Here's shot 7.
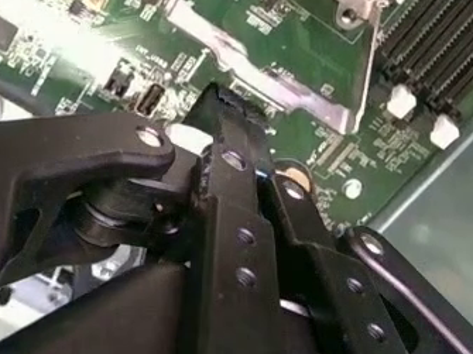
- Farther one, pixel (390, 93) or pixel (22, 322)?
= pixel (390, 93)
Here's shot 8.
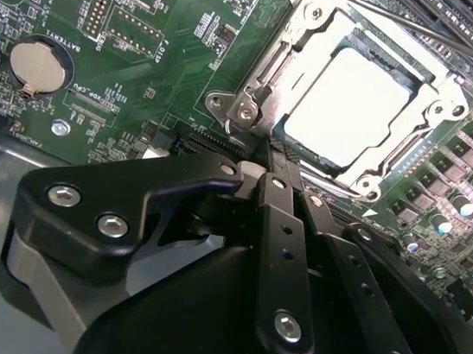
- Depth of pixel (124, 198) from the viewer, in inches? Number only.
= 3.2
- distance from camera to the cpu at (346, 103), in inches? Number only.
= 5.6
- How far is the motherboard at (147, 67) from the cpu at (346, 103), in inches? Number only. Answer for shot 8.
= 3.3
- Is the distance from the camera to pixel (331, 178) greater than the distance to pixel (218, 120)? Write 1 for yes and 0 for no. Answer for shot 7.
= 1
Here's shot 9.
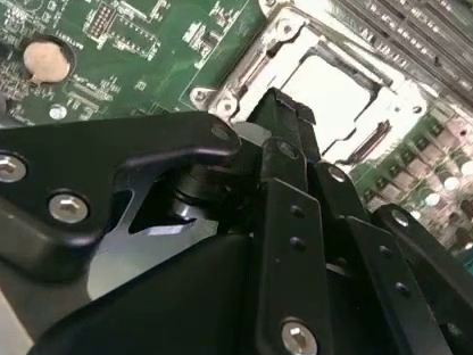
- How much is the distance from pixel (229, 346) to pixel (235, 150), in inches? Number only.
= 2.1
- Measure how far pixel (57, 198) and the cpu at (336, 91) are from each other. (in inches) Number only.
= 6.4
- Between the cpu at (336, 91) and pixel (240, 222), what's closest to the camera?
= pixel (240, 222)
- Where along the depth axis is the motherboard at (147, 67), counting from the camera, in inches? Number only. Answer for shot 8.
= 5.6
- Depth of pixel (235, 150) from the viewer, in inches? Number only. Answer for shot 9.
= 4.5
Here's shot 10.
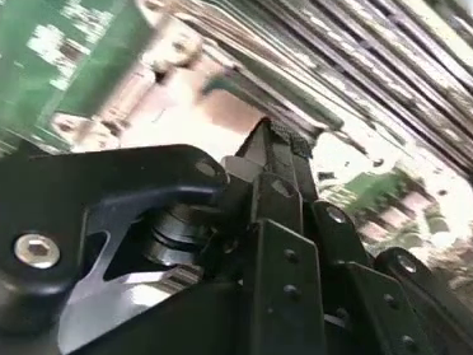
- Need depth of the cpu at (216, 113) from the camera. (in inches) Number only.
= 6.3
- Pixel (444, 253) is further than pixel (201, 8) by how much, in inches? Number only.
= 3.0
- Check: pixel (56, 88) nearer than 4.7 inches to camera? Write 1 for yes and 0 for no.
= 0
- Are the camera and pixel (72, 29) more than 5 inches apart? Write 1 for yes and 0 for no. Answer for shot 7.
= 1
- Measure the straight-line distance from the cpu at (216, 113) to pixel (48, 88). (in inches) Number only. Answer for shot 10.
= 2.2
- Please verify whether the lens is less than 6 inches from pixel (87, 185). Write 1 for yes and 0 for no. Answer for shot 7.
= 1
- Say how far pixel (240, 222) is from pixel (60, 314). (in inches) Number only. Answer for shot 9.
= 1.9
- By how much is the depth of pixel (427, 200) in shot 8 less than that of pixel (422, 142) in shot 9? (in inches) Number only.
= 2.5
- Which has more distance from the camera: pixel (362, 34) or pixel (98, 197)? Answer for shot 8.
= pixel (362, 34)
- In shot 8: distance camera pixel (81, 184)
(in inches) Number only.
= 3.2
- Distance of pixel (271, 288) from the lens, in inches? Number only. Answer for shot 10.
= 3.3
